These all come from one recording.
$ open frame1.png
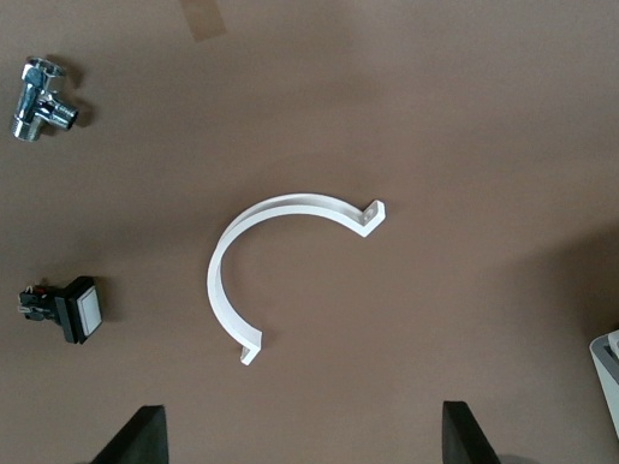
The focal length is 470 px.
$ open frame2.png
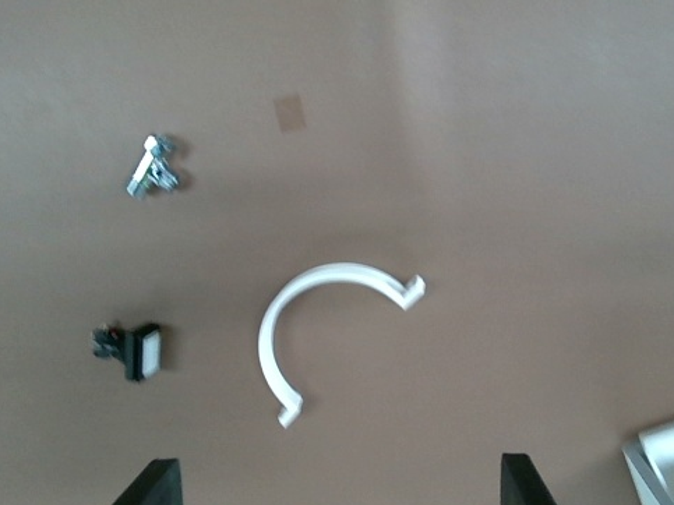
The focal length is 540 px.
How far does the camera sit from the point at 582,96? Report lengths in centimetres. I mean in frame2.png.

45.3 cm

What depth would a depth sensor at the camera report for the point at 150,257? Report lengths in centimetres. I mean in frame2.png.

52.6 cm

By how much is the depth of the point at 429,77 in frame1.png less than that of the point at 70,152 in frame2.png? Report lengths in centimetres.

16.6 cm

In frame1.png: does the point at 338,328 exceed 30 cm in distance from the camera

yes

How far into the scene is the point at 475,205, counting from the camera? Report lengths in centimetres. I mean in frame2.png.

48.4 cm

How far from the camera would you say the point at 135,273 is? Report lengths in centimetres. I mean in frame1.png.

41.6 cm

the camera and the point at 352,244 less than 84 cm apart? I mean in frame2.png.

yes

